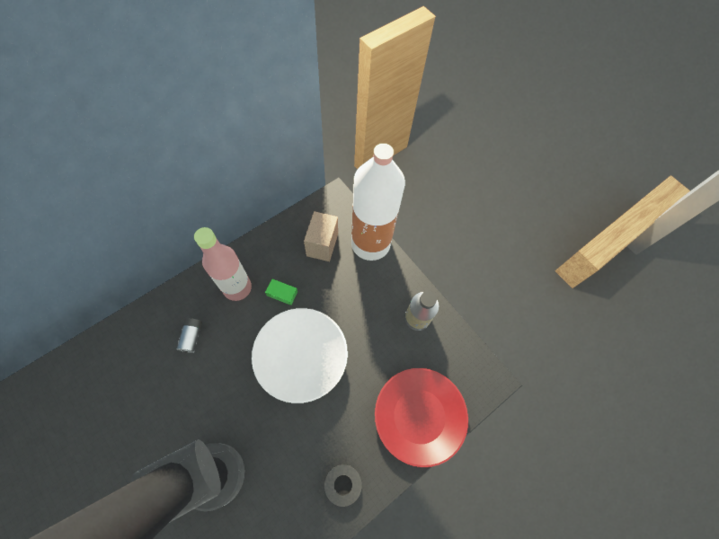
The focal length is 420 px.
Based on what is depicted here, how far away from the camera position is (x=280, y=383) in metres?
0.79

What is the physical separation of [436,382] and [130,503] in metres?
0.55

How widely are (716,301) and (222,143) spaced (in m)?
2.21

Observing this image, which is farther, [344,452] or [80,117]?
[344,452]

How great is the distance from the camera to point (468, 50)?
97.23 inches

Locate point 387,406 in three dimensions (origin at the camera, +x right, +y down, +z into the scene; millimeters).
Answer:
(53, 258, 786)

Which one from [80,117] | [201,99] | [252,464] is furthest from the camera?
[252,464]

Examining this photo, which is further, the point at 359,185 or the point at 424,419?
the point at 424,419

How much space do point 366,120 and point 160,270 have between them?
1106mm

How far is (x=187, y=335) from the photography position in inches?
31.57

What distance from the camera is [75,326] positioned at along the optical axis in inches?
36.71

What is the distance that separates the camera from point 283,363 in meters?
0.82

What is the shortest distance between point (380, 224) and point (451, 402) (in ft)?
1.19

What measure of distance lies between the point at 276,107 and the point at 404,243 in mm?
1213

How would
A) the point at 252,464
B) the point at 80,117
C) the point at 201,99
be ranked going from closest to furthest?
1. the point at 80,117
2. the point at 201,99
3. the point at 252,464

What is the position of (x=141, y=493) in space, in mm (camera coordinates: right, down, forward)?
(-214, 220, 410)

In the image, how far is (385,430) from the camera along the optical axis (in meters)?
0.76

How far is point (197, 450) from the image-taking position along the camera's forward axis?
566mm

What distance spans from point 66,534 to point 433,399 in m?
0.62

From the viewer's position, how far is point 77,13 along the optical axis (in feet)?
1.60

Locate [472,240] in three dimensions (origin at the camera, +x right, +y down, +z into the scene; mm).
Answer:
(531, -137, 1966)

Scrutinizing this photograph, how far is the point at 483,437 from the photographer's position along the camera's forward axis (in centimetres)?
162.3

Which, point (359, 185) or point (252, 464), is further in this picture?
point (252, 464)
